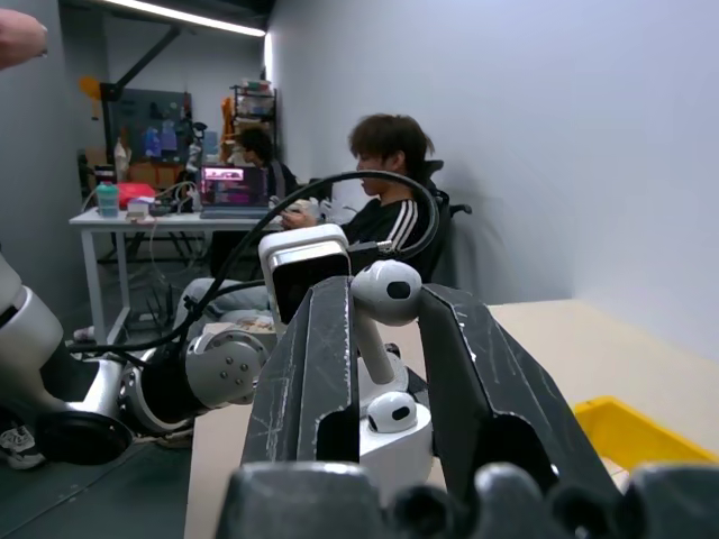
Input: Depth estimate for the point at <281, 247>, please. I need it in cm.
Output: About 23.1 cm
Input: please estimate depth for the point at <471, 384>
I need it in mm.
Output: About 65 mm
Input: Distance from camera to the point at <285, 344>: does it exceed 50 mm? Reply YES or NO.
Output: YES
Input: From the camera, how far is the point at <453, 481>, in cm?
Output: About 7.2 cm
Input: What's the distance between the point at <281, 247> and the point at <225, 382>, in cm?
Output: About 13.6 cm
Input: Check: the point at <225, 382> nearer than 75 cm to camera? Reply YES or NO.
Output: YES
